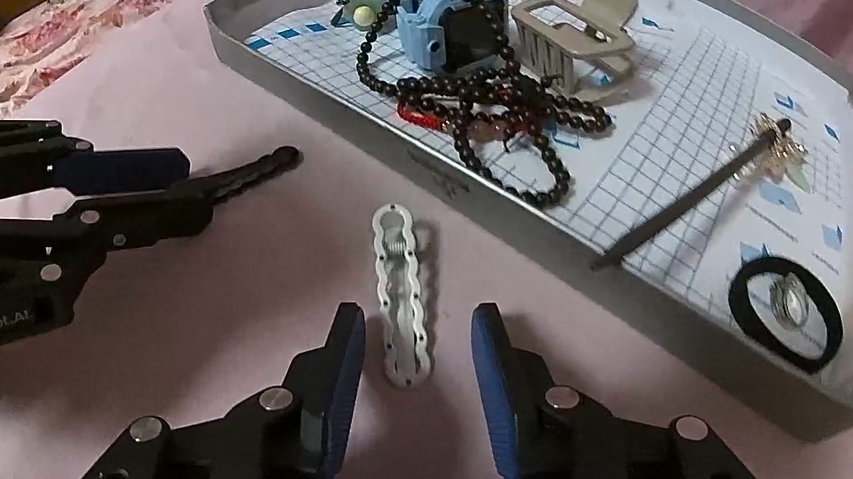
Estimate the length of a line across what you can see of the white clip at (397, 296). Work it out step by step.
Physical span ~ 1.3 cm
Edge pixels: (377, 298), (422, 294)
Span in pixels = sqrt((422 - 377)**2 + (298 - 294)**2) = 45 px
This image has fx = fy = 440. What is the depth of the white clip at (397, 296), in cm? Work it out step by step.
Distance from the camera = focal length * physical span / span in pixels = 440 * 1.3 / 45 = 12.7 cm
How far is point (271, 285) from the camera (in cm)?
13.9
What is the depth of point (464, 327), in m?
0.128
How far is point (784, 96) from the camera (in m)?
0.197
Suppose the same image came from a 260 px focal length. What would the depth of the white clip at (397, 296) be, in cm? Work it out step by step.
Distance from the camera = focal length * physical span / span in pixels = 260 * 1.3 / 45 = 7.5 cm
